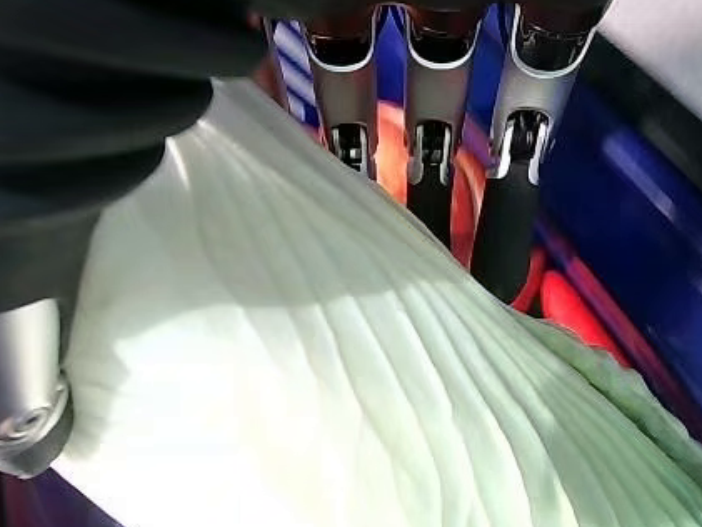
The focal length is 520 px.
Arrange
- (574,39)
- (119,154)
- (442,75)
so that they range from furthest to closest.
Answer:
(442,75) → (574,39) → (119,154)

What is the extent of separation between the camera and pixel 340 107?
0.14 m

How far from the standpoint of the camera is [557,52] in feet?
0.36

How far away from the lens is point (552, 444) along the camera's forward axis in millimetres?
95

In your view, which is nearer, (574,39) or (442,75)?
(574,39)

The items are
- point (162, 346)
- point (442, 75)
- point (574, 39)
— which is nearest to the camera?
point (162, 346)

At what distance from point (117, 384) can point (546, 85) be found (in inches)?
4.13

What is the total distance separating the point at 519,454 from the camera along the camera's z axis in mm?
93

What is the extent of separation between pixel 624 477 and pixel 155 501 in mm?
86

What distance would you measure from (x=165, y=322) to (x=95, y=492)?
0.109 ft

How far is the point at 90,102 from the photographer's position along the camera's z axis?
0.177 ft

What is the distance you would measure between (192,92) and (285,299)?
0.119 feet

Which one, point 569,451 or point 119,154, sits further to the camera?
point 569,451

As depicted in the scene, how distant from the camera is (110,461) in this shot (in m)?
0.09

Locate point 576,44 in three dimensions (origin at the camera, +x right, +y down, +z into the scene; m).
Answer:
(0.046, -0.045, 0.109)

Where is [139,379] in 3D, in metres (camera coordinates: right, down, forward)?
(-0.033, 0.019, 0.085)

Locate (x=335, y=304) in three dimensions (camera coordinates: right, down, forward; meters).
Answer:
(-0.003, 0.007, 0.089)

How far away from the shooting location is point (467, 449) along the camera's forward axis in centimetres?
9.1

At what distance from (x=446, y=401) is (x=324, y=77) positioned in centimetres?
8.5

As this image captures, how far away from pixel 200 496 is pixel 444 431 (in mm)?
42

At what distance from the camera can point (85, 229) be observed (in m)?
0.07

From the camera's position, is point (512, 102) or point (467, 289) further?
point (512, 102)

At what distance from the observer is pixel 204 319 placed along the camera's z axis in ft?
0.28
